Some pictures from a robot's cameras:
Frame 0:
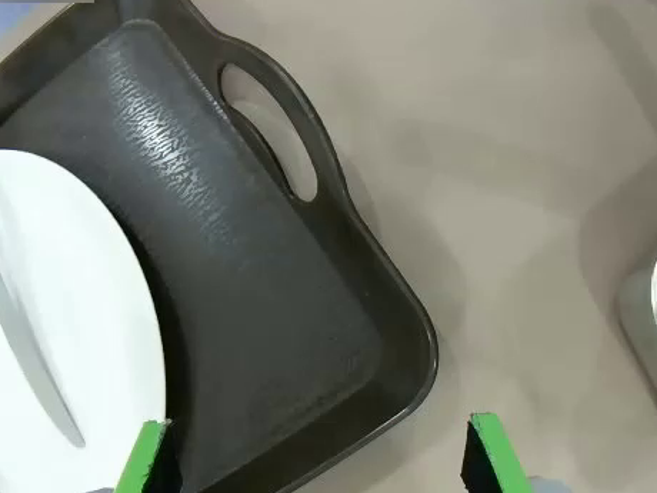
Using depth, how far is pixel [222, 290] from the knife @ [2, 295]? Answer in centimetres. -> 12.2 cm.
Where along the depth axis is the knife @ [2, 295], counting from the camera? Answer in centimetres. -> 23.6 cm.
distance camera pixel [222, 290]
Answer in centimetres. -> 24.4 cm.
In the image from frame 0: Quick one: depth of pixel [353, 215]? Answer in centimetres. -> 22.1 cm.
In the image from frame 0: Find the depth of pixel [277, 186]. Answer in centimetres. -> 24.7 cm.
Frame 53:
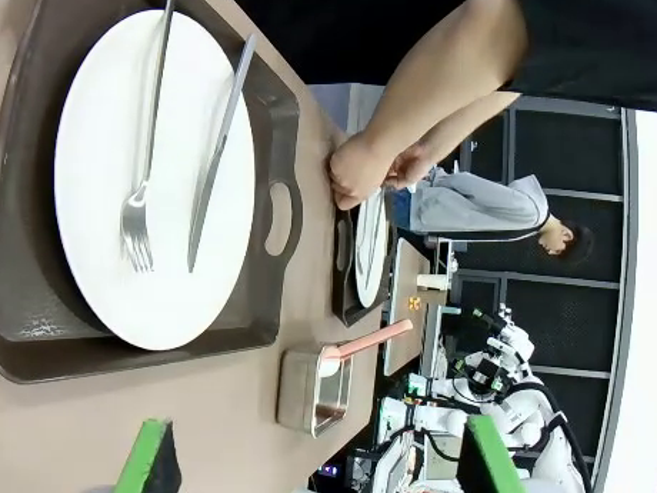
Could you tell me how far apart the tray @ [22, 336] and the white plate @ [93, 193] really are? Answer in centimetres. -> 9.9 cm.
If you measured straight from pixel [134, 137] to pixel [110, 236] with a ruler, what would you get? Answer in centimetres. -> 7.1 cm.
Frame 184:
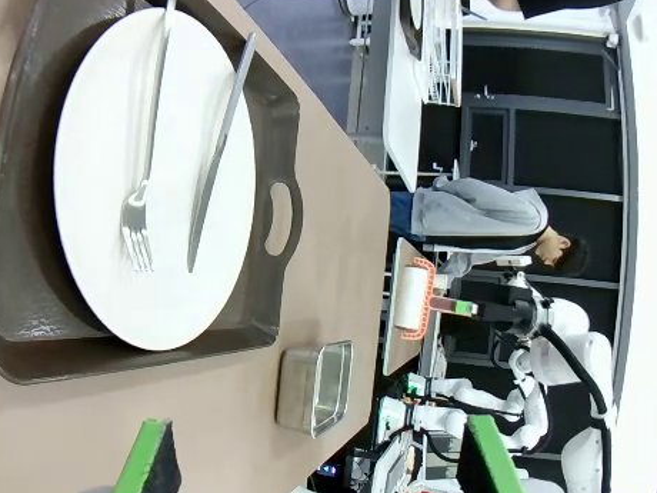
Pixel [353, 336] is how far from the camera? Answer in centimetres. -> 102.6 cm.
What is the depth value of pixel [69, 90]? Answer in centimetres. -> 26.6 cm.
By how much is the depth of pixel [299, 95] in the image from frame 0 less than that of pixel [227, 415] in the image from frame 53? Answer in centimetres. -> 30.9 cm.
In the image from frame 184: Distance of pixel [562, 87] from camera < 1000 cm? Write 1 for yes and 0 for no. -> 1
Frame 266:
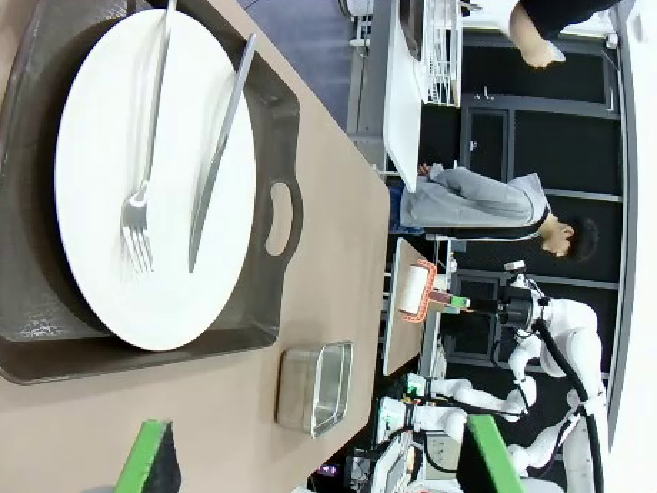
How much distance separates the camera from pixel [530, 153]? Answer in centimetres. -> 436.4 cm.
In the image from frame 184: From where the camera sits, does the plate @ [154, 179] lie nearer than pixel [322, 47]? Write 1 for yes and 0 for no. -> 1
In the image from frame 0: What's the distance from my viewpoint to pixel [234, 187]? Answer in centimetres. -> 24.8 cm.
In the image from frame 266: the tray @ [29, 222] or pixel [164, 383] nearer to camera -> The tray @ [29, 222].
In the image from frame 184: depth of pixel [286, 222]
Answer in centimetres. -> 66.2 cm.
